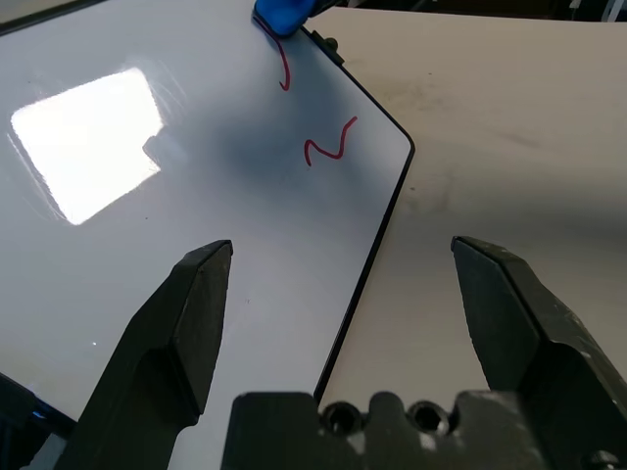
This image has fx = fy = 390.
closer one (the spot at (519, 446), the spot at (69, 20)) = spot at (519, 446)
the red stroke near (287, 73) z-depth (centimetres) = 26
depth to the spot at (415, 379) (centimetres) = 18
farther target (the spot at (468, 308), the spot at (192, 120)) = spot at (192, 120)
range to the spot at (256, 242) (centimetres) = 19
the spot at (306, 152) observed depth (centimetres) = 24
